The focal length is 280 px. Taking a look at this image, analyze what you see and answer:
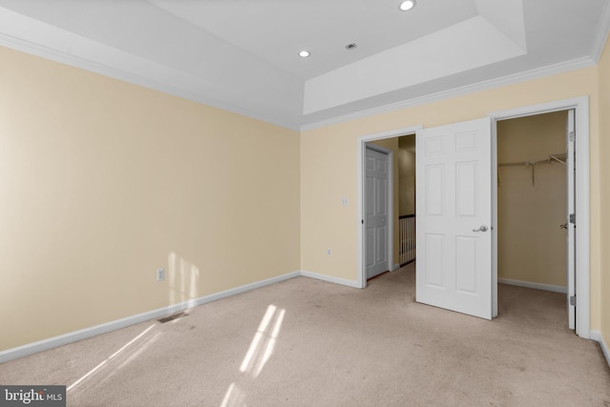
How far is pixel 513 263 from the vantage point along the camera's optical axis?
4207 millimetres

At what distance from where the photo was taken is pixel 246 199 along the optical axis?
397 cm

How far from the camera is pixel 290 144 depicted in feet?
15.3

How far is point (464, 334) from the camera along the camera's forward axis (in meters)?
2.63

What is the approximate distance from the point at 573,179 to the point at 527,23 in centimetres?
148

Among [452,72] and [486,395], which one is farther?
[452,72]

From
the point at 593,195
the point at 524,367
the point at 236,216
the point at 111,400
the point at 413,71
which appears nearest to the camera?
the point at 111,400

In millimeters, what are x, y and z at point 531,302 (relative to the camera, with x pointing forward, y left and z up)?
(3420, -2735, -1197)

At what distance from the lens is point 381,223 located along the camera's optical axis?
15.7 feet

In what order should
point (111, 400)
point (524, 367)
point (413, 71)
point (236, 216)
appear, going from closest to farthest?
point (111, 400) → point (524, 367) → point (413, 71) → point (236, 216)

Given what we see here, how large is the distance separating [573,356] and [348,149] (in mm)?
3191

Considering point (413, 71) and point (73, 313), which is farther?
point (413, 71)

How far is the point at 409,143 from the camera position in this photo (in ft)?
19.9

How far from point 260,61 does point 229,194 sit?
169 centimetres

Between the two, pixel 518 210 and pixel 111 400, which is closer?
pixel 111 400

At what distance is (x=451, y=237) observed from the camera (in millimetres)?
3205

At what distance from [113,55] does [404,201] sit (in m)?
5.48

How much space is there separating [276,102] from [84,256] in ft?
8.88

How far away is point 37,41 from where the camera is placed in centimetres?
224

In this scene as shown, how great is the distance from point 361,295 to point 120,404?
9.04 feet

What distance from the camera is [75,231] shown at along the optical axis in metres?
2.55

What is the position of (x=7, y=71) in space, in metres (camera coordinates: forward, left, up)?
(2.22, 2.33, 1.03)

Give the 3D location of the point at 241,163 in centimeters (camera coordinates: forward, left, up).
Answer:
(390, 87, 55)
